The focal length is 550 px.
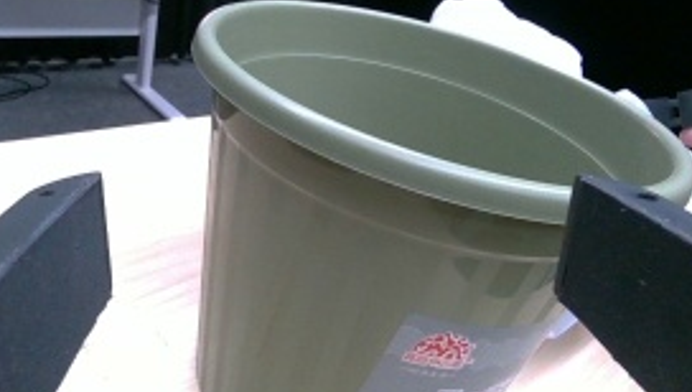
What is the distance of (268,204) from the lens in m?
0.202

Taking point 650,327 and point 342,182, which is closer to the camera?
point 650,327

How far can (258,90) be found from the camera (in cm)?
17.8

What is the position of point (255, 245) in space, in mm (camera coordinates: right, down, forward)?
(-36, 19, 216)

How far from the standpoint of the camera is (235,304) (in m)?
0.240

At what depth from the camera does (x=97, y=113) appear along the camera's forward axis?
203.3cm

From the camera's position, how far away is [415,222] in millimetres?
178

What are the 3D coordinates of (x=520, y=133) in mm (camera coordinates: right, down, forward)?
(98, -36, 325)

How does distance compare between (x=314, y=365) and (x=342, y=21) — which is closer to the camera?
(x=314, y=365)

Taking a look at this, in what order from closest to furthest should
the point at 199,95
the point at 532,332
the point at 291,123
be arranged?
the point at 291,123, the point at 532,332, the point at 199,95

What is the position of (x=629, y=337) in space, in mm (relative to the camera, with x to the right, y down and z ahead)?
(42, 21, 88)

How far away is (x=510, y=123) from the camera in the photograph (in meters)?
0.329

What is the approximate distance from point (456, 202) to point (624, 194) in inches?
2.99

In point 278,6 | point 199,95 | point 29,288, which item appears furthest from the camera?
point 199,95

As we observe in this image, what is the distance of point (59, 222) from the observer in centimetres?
7.5

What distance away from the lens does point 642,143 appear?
0.849 feet

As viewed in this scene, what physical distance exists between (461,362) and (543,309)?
36mm

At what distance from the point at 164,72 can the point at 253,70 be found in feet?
7.948

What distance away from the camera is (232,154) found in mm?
210

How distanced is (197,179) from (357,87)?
22.3 cm

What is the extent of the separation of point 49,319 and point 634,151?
25.6 centimetres

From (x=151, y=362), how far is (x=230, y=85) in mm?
206

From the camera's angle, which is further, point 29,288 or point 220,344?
point 220,344
